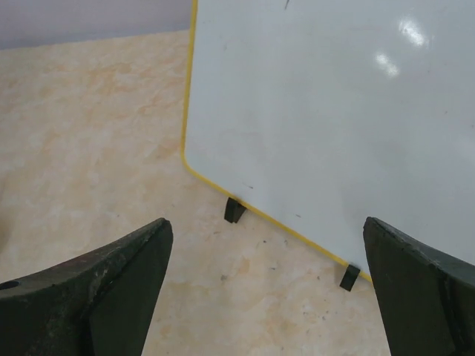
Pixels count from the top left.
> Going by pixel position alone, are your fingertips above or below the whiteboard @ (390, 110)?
Below
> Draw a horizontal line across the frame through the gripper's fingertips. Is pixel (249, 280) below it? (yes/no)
Yes
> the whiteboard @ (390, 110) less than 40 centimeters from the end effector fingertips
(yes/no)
Yes
